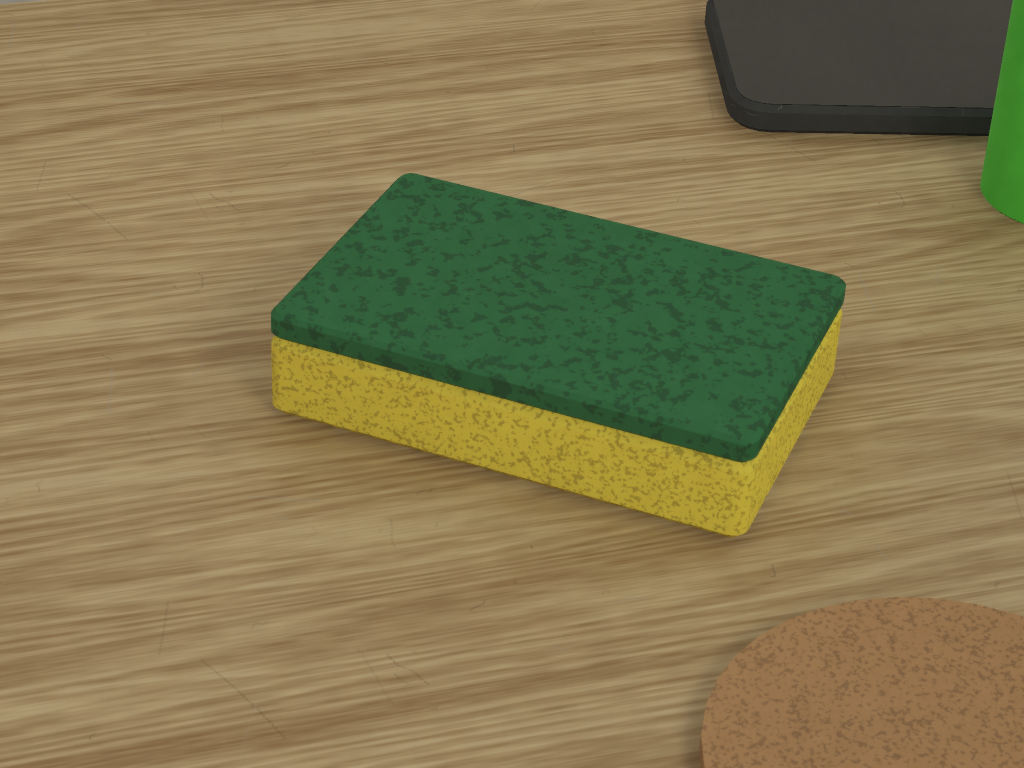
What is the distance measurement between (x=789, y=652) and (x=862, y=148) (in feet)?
0.70

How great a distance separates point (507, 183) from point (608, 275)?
91 mm

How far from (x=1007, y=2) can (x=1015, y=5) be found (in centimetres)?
11.2

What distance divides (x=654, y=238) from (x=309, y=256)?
0.09m

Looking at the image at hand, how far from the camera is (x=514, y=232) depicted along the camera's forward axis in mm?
521

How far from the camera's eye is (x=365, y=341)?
48.3 centimetres

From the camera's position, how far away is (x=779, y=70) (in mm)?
633

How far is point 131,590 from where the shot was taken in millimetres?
452

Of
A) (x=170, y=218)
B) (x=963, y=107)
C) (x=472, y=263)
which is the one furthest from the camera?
(x=963, y=107)

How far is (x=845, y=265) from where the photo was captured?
0.56 metres

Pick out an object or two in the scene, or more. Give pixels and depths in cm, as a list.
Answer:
- sponge [561,350]: 48.2 cm

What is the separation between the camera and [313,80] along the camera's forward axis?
0.63 metres

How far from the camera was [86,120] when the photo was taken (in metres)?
0.61

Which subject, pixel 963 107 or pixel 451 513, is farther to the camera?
pixel 963 107

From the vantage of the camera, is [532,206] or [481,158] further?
[481,158]

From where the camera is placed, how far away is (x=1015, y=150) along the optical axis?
578 millimetres

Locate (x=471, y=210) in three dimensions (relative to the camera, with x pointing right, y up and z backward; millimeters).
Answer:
(-9, 39, -528)

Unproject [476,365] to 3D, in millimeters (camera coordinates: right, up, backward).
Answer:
(-7, 4, -476)
